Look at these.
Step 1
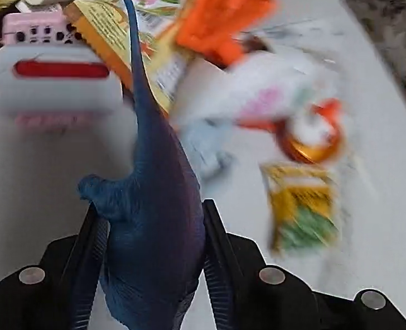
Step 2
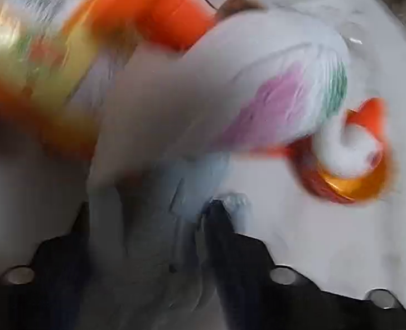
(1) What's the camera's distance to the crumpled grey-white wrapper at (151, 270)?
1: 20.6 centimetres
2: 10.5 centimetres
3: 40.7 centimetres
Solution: 2: 10.5 centimetres
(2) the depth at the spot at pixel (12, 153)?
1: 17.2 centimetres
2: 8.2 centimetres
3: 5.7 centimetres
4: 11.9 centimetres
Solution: 4: 11.9 centimetres
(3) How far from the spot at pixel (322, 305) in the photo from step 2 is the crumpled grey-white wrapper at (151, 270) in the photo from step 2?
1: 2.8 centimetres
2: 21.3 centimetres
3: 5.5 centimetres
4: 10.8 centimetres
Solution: 3: 5.5 centimetres
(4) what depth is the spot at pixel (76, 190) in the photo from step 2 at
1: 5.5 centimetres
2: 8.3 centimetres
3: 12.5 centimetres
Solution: 3: 12.5 centimetres
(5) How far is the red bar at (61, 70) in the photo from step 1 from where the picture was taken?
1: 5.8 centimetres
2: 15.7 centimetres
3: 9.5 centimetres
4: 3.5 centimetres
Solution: 2: 15.7 centimetres
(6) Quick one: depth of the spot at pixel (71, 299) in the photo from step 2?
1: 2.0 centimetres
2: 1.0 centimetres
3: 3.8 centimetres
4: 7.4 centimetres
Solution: 4: 7.4 centimetres
